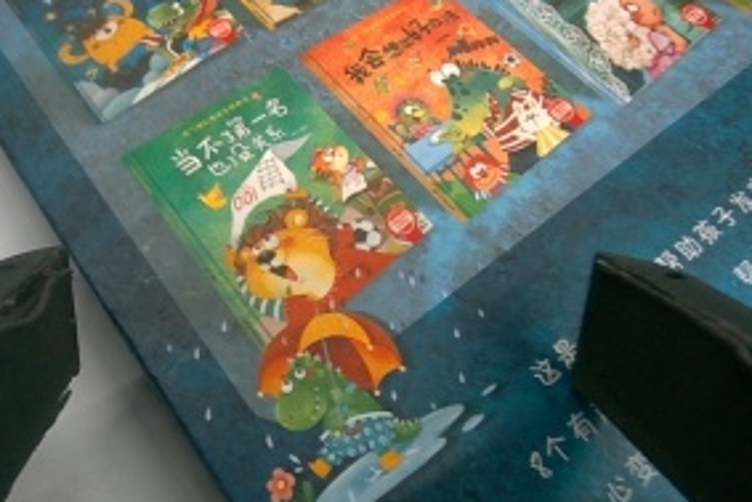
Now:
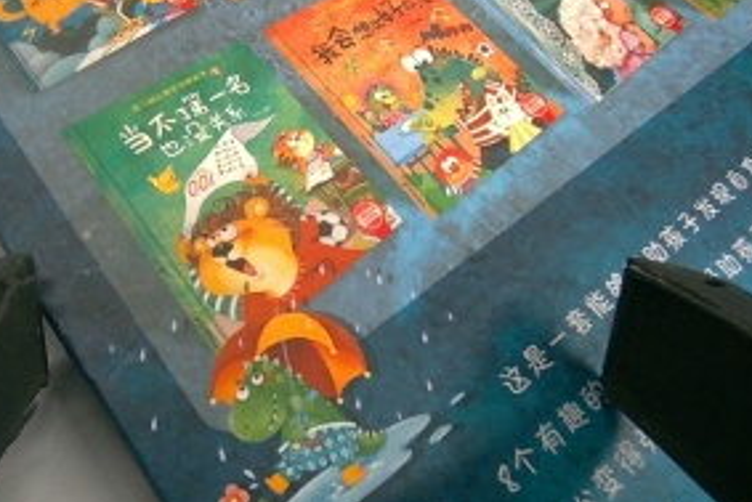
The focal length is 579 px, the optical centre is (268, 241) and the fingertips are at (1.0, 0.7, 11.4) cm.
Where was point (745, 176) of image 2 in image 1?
out of view
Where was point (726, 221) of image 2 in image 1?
out of view
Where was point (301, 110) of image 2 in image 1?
[336, 127]
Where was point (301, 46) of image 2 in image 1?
[334, 68]
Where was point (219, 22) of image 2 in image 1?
[258, 51]
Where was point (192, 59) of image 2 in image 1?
[235, 87]
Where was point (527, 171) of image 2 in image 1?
[555, 173]
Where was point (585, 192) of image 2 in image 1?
[615, 191]
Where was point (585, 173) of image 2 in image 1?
[614, 173]
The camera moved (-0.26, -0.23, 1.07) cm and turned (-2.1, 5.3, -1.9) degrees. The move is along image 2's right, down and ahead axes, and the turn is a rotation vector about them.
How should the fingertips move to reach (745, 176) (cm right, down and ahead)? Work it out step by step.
Same point in image 1: out of view, so can't triangulate
Estimated depth ≈ 10.9 cm
Right of the camera = (x − centre x) × depth / focal length = (745 − 268) × 10.9 / 579 = 9.0 cm
Down from the camera = (y − centre y) × depth / focal length = (176 − 241) × 10.9 / 579 = -1.2 cm
From the fingertips = (right, down, depth) − fingertips = (9.0, -1.2, 10.9) − (1.0, 0.7, 11.4) = (8.0, -1.9, -0.5) cm
If I closed now, would that point be between the fingertips? no
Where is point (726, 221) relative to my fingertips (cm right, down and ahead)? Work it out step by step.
Same point in image 1: out of view, so can't triangulate
Estimated depth ≈ 10.4 cm
Right of the camera = (x − centre x) × depth / focal length = (726 − 268) × 10.4 / 579 = 8.2 cm
Down from the camera = (y − centre y) × depth / focal length = (221 − 241) × 10.4 / 579 = -0.4 cm
From the fingertips = (right, down, depth) − fingertips = (8.2, -0.4, 10.4) − (1.0, 0.7, 11.4) = (7.2, -1.1, -1.0) cm
If I closed now, would that point be between the fingertips? no
